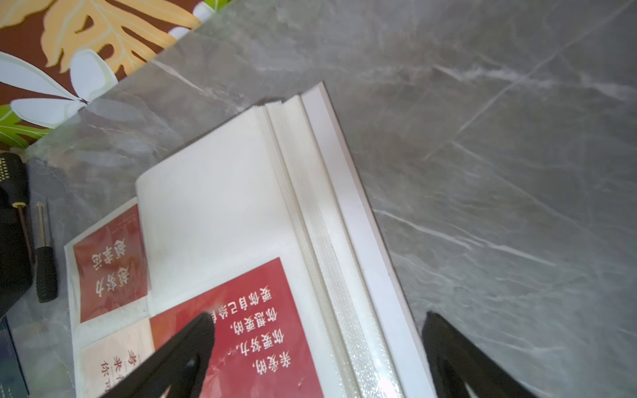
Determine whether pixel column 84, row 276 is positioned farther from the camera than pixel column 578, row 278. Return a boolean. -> true
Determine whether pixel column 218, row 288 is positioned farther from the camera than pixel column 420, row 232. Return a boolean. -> true
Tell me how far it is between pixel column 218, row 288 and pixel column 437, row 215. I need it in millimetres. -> approx. 181 mm
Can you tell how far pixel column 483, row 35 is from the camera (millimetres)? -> approx. 148 mm
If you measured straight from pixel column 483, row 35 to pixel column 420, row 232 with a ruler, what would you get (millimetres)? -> approx. 129 mm
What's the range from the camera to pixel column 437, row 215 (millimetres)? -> approx. 149 mm
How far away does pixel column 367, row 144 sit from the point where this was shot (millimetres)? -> approx. 171 mm
